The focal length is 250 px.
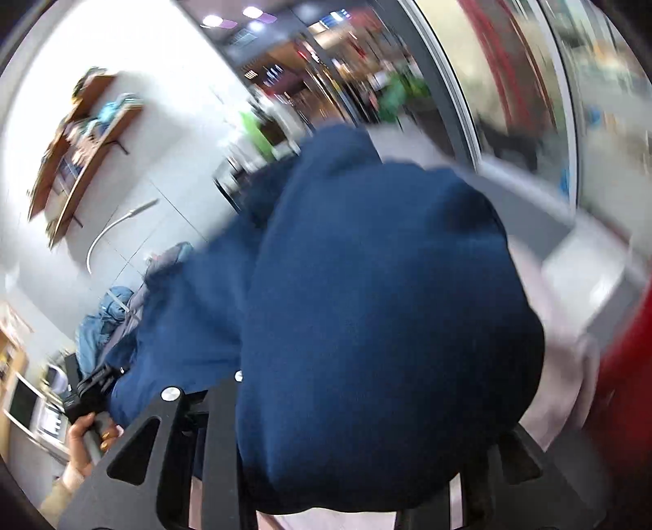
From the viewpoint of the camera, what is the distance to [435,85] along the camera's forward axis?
3.335ft

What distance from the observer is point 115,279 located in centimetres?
138.9

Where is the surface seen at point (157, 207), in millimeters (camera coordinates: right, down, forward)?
(-992, -336, 1212)

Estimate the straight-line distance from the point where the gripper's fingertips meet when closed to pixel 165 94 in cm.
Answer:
144.9

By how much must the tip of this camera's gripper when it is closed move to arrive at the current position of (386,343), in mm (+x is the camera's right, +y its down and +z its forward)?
(14, -17, -70)

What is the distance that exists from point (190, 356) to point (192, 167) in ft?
4.288

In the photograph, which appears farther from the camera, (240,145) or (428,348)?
(240,145)

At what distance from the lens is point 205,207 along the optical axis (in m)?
1.272

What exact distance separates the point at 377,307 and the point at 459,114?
150.2 cm

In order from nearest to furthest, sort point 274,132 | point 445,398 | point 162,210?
point 445,398 < point 274,132 < point 162,210

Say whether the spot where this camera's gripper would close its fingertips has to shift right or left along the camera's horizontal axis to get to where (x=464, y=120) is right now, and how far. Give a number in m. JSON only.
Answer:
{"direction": "right", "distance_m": 0.779}

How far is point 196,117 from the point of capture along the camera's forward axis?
3.267 feet

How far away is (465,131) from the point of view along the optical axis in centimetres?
112.7

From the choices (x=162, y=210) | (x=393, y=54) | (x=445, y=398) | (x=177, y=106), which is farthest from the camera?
(x=393, y=54)

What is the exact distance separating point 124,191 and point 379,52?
3.791m

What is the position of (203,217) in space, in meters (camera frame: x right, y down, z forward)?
(-0.695, -0.271, 1.303)

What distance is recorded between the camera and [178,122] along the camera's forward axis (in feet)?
3.235

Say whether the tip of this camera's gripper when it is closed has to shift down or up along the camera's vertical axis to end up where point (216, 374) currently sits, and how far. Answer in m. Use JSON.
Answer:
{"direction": "down", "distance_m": 0.027}

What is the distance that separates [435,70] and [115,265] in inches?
93.58

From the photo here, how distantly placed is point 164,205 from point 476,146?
188.0cm

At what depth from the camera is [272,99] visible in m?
0.694

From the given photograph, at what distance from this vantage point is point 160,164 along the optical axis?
3.559 ft

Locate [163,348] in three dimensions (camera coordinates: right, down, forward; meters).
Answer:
(-0.129, 0.067, 0.162)

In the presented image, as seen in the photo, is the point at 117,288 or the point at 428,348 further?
the point at 117,288

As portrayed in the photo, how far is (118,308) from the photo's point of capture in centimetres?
125.5

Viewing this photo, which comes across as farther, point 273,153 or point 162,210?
point 162,210

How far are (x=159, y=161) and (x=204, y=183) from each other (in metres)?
0.311
